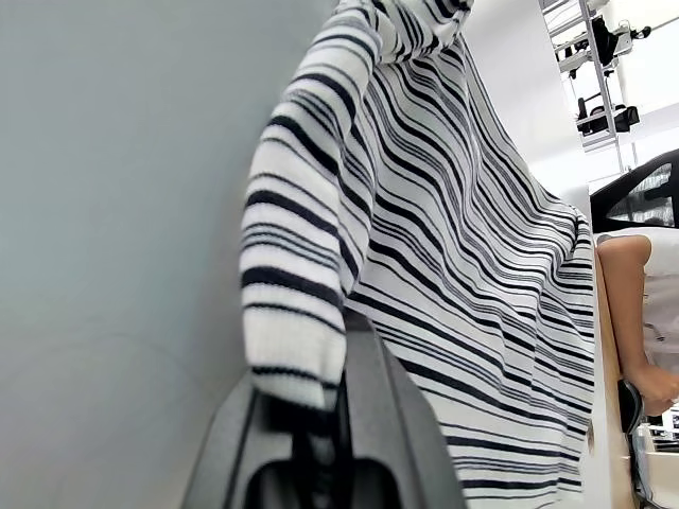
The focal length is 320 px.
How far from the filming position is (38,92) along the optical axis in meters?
0.069

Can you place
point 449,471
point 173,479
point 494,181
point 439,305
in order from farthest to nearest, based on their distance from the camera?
point 494,181
point 439,305
point 173,479
point 449,471

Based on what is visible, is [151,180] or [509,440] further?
[509,440]

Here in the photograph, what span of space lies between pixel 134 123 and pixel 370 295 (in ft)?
0.284

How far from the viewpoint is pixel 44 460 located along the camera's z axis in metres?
0.062

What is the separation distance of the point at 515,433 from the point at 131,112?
21.8 cm

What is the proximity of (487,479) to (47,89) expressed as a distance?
8.36 inches

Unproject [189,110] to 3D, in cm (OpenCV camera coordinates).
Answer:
(-4.1, -4.7, 9.0)

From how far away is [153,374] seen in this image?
7.7 centimetres

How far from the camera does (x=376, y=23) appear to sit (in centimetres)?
12.3

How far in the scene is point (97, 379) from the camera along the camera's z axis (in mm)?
70

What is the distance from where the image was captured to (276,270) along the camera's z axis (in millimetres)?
73

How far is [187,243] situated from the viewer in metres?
0.084

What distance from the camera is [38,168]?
6.8 centimetres

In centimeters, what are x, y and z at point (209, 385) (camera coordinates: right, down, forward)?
(-3.3, 2.8, 8.4)

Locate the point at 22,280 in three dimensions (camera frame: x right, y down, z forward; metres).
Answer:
(-0.063, 0.000, 0.064)

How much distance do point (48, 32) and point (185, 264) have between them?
6.1 centimetres

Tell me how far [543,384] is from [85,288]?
24.5cm

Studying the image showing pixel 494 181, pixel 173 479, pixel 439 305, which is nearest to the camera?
pixel 173 479

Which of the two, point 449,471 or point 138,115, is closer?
point 449,471

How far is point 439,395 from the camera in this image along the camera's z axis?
5.45 inches

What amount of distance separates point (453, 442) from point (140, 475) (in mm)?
120

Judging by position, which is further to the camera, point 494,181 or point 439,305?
point 494,181
